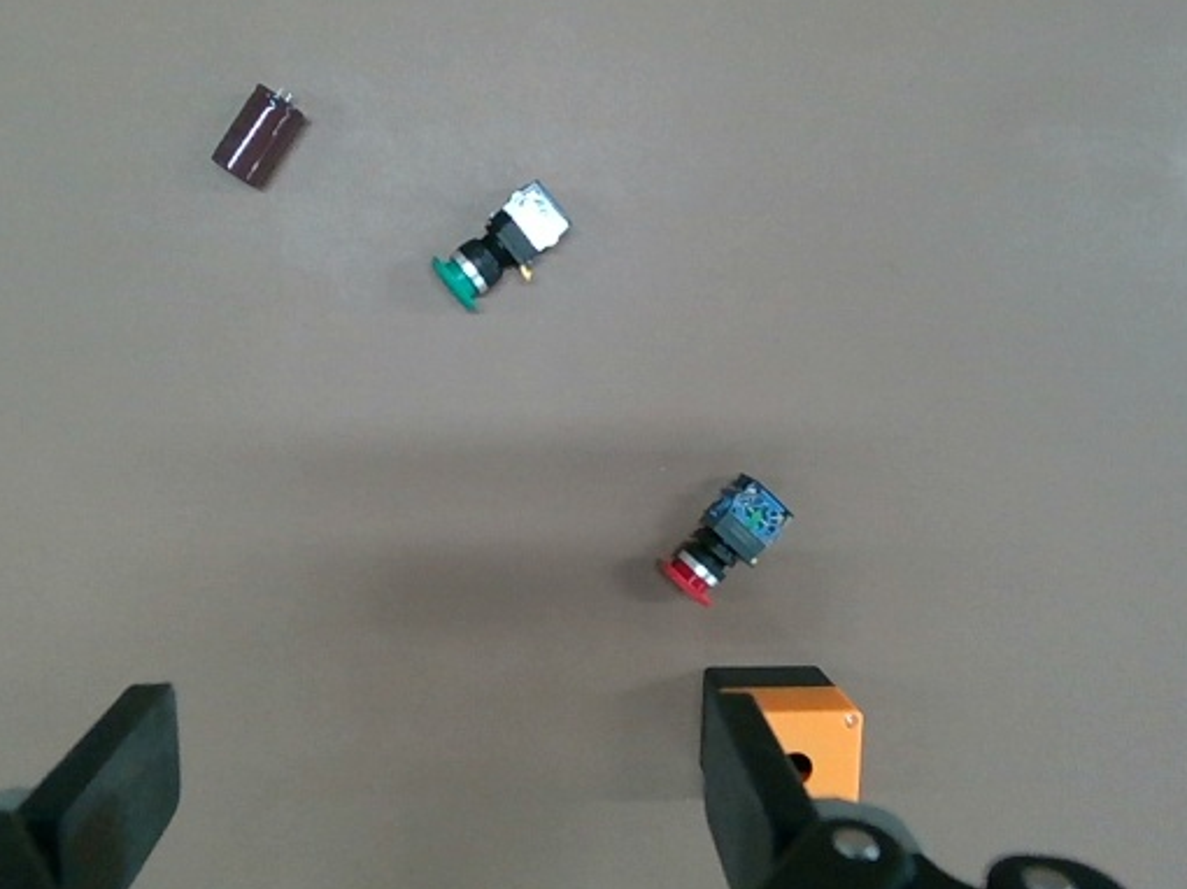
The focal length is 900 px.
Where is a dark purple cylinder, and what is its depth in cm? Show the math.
Position in the image: (257, 140)
Edges: (234, 175), (288, 94)
Size in the image = √((288 - 234)² + (175 - 94)²) = 97 px
Actual size ≈ 5.5 cm
Depth = focal length · actual size / size in the image = 900 · 5.5 / 97 = 51.0 cm
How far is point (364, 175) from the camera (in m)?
0.533
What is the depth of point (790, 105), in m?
0.537
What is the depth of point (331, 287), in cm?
53.9
